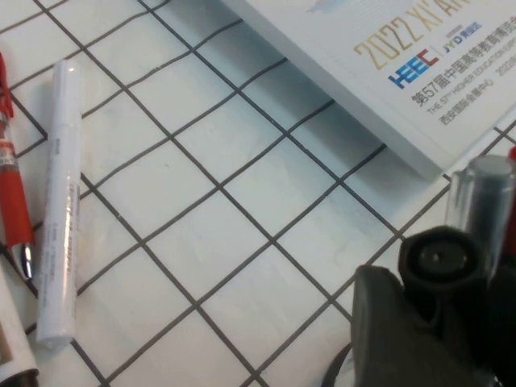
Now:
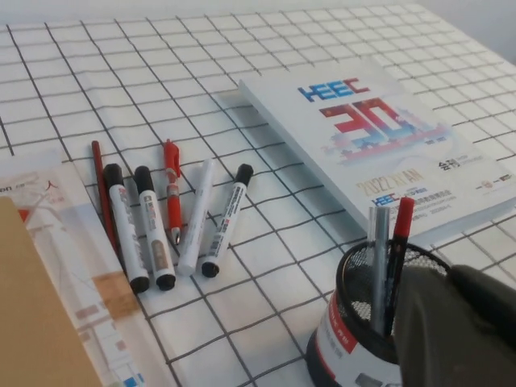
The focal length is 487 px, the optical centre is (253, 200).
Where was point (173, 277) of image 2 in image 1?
[31, 371]
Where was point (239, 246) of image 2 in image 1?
[156, 237]
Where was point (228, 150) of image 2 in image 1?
[101, 27]
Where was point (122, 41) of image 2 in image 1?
out of view
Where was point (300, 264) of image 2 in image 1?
[278, 241]
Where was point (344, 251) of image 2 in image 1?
[353, 191]
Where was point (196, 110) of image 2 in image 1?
out of view
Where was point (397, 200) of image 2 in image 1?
[435, 63]
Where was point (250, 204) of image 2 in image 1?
[163, 136]
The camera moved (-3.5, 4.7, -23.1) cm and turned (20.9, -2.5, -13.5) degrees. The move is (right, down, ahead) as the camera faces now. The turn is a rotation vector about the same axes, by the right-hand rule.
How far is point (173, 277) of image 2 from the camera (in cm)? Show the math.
Match in image 1: (31, 371)
Lens distortion: small
Without the rotation = (31, 371) rotated by (-20.9, 2.5, 13.5) degrees = (-48, 530)
Shift in y = 530 - 277 = 253 px
Pixels from centre = 530 - 200 = 330 px
Depth = (focal length × move down - pixels from centre × move ahead) / shift = (487 × 4.7 - 330 × (-23.1)) / 253 = (2288.9 - (-7623)) / 253 = 9911.9 / 253 = 39.2 cm
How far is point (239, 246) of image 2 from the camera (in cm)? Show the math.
Match in image 1: (156, 237)
Lens distortion: small
Without the rotation = (156, 237) rotated by (-20.9, 2.5, 13.5) degrees = (142, 402)
Shift in y = 402 - 246 = 156 px
Pixels from centre = 402 - 200 = 202 px
Depth = (focal length × move down - pixels from centre × move ahead) / shift = (487 × 4.7 - 202 × (-23.1)) / 156 = (2288.9 - (-4666.2)) / 156 = 6955.1 / 156 = 44.6 cm
